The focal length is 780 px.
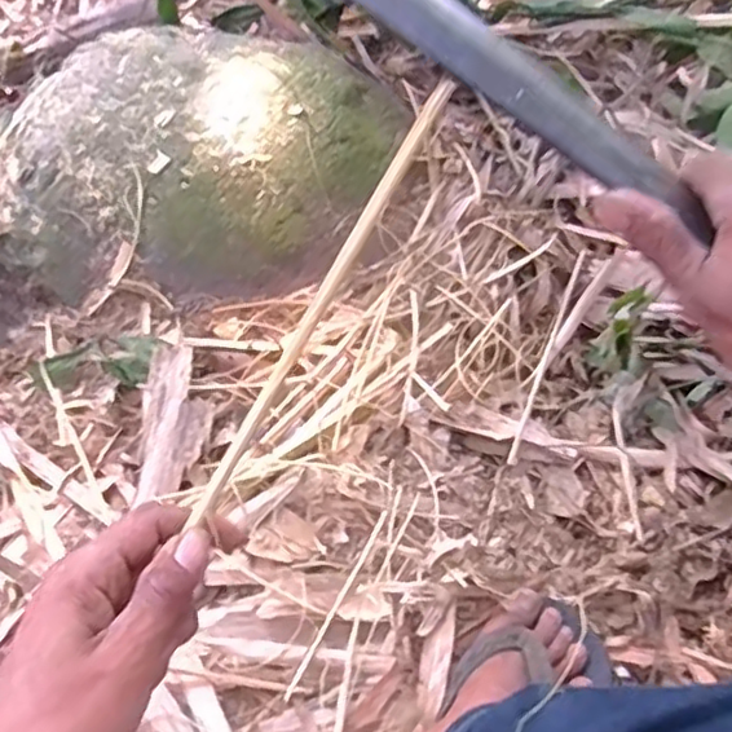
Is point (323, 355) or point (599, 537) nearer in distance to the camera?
point (599, 537)

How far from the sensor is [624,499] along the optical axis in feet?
2.37

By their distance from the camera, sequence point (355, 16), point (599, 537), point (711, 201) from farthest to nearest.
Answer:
point (355, 16), point (599, 537), point (711, 201)

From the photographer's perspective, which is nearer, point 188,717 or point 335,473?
point 188,717

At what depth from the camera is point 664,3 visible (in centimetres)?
101.3

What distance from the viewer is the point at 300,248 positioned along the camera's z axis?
83.6 cm

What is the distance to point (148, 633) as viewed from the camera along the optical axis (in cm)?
28.4

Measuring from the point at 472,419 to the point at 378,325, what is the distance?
0.468 ft

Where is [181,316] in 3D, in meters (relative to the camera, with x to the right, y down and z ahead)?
(-0.198, -0.053, 0.834)

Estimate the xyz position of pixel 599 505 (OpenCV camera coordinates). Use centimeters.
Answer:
(21.7, 12.9, 72.3)

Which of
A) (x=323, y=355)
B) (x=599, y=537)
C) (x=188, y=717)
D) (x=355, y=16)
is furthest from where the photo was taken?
(x=355, y=16)

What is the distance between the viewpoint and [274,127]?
829 mm

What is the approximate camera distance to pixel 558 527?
0.70m

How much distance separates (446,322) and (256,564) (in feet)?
1.03

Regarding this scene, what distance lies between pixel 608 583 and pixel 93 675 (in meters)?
0.48

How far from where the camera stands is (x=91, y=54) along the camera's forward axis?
907 millimetres

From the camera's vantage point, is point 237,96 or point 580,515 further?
point 237,96

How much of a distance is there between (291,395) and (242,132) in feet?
0.94

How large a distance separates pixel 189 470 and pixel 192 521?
44.8 centimetres

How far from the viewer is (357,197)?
0.85 meters

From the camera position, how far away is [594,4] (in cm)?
99.8

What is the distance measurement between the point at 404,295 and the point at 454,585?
0.32 m

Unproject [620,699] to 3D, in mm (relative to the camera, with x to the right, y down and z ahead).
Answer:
(145, 189, 442)
